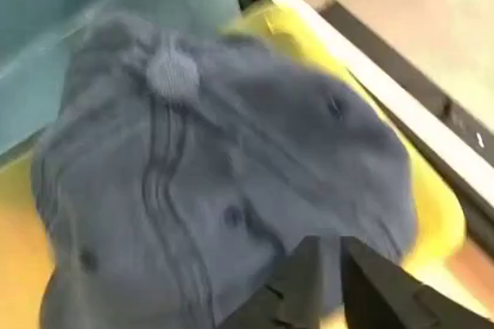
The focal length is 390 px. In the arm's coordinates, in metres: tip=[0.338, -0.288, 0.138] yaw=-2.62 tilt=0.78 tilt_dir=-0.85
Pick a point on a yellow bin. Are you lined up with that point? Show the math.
Yellow bin: at (435, 225)
Where the gripper would land if lowered straight down: (357, 300)
Gap right in the picture ≈ 0.042 m
Gap up in the picture ≈ 0.031 m
Picture right, in the arm's axes = (cos(yaw), sin(yaw)) = (cos(-2.62), sin(-2.62)) = (-0.867, -0.498)
Picture up, in the arm's axes = (-sin(yaw), cos(yaw)) = (0.498, -0.867)
Move = gap right × picture right + gap up × picture up = 0.042 × (-0.867, -0.498) + 0.031 × (0.498, -0.867) = (-0.021, -0.048) m
Goal = tip + move = (0.338, -0.288) + (-0.021, -0.048) = (0.317, -0.336) m
Length of the move = √((-0.021)² + (-0.048)²) = 0.052 m
Lined up (within 0.02 m)? 0.052 ≥ 0.02, so no
